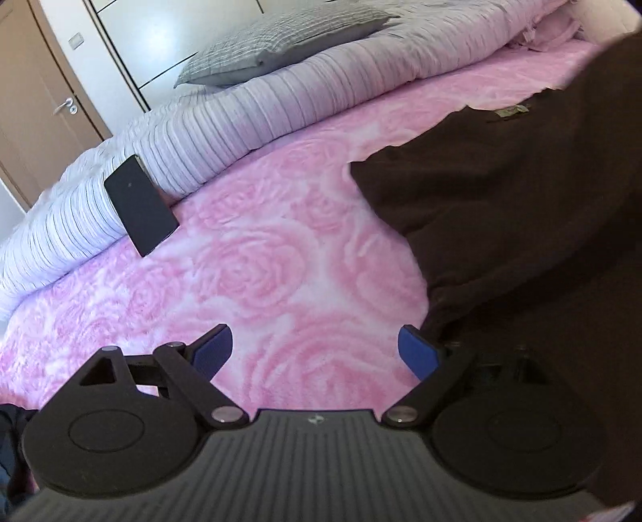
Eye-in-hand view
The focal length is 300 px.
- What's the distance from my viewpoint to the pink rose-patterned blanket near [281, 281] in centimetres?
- 22.9cm
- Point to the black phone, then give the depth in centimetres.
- [141, 211], 37.0cm
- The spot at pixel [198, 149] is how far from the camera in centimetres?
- 39.1cm
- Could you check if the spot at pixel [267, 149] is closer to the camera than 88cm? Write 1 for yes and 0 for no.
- 1
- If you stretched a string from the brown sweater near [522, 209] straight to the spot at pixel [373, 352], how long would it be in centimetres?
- 15.6cm
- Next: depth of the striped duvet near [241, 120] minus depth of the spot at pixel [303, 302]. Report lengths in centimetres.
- 18.1cm
